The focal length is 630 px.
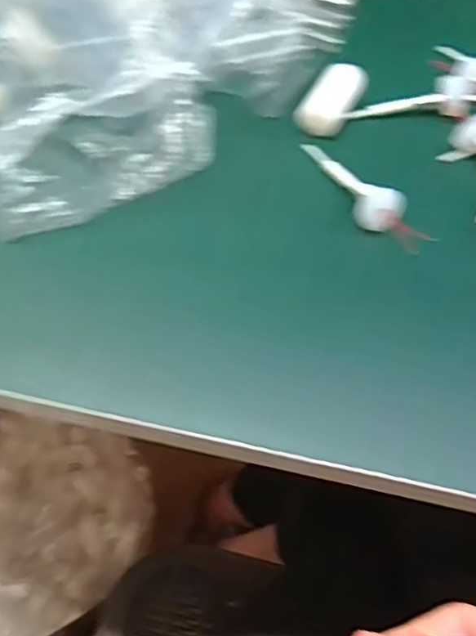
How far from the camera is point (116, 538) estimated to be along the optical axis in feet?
2.296

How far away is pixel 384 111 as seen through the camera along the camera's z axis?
351mm

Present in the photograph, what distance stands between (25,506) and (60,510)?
48 mm

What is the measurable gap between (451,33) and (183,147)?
0.700 feet

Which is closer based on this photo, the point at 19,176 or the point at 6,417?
the point at 19,176

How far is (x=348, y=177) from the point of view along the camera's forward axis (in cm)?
31.7

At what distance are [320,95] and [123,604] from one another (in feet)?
1.488

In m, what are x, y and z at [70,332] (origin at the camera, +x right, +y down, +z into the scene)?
(-0.173, 0.015, 0.650)

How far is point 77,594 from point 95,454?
0.524ft

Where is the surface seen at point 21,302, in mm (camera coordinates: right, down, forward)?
(-218, -15, 636)

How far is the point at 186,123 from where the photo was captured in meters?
0.320

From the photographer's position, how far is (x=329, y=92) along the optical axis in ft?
1.136

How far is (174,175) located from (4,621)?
557mm

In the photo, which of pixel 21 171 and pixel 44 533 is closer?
pixel 21 171

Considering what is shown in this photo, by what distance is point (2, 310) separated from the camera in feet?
2.084

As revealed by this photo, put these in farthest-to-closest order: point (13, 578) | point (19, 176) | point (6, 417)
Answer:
point (6, 417)
point (13, 578)
point (19, 176)

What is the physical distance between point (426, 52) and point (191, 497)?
2.475ft

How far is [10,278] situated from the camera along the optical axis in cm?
62.3

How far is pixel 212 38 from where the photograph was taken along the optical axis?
0.308 metres

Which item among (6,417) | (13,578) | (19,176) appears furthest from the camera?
(6,417)

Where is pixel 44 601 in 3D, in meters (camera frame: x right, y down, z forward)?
(-0.207, 0.302, 0.674)

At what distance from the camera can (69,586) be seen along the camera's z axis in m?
0.673

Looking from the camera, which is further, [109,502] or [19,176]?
[109,502]
